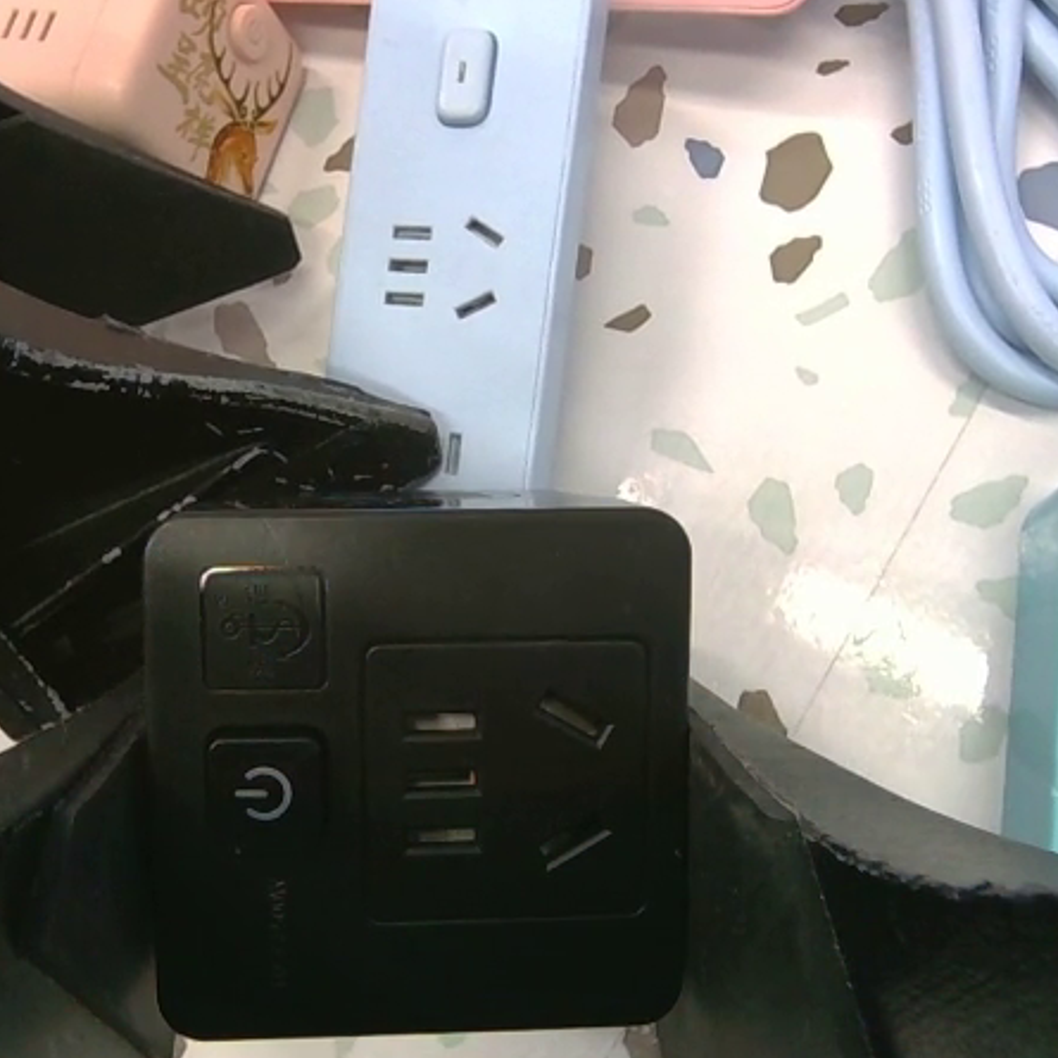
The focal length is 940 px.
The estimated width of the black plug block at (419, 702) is 2.2 inches.
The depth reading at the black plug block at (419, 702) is 3.9 inches.
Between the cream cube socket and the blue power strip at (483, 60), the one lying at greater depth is the cream cube socket.
